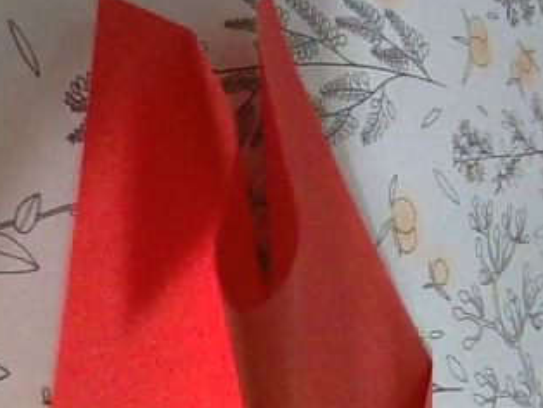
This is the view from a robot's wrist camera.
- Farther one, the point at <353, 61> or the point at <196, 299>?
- the point at <353, 61>
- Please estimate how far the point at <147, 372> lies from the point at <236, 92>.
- Just about 5.5 centimetres.
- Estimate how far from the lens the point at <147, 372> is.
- 10.7 centimetres from the camera.
